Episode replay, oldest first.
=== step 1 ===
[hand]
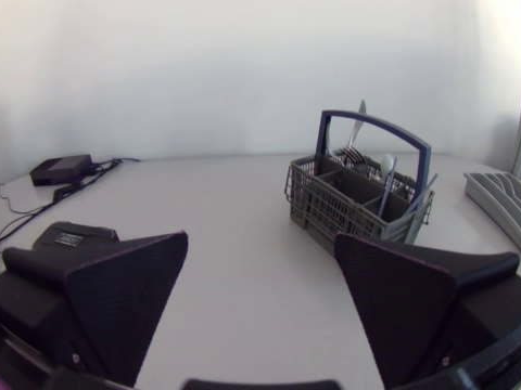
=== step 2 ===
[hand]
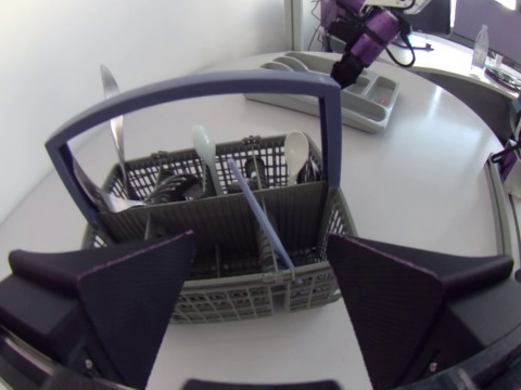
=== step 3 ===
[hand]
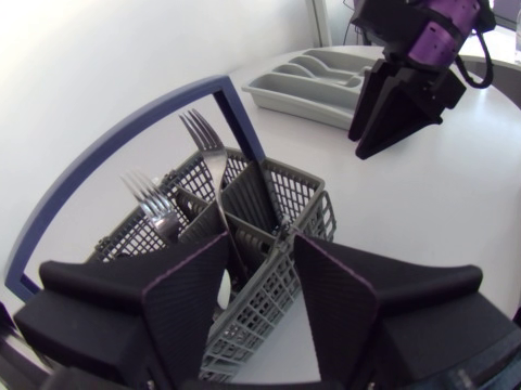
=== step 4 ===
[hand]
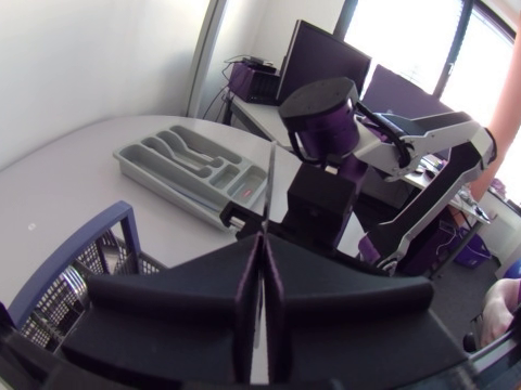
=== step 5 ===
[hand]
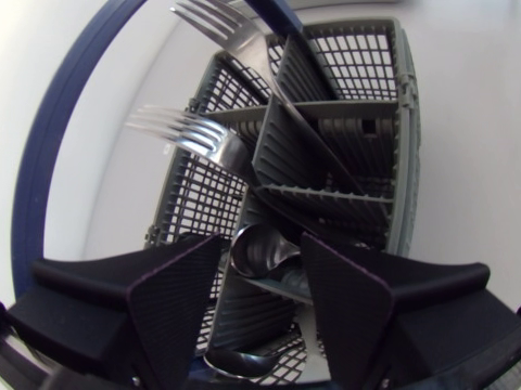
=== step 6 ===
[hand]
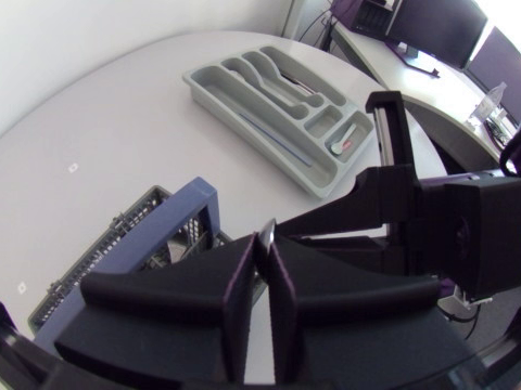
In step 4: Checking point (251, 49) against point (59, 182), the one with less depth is point (59, 182).
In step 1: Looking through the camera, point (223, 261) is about 38.6 cm away.
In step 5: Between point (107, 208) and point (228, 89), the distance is 44.0 cm.
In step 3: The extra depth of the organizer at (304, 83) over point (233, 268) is 25.9 cm.
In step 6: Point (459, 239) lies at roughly 7.9 cm from the camera.
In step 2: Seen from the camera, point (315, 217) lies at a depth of 23.4 cm.
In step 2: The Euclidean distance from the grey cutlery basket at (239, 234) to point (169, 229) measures 6.8 cm.
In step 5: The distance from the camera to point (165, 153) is 38.9 cm.
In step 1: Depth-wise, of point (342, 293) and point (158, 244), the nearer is point (158, 244).
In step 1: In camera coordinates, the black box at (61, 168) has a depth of 59.0 cm.
